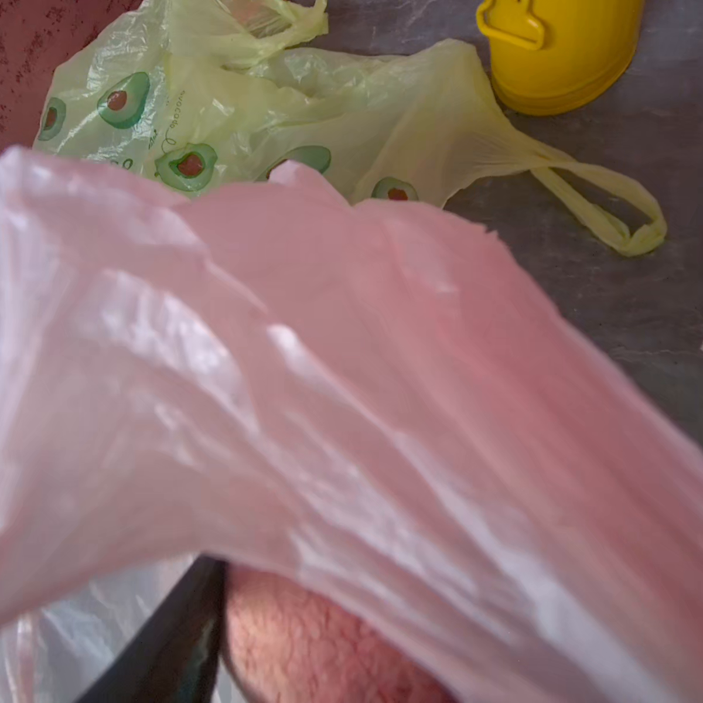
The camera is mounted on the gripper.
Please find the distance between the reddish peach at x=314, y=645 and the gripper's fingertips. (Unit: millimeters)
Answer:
22 mm.
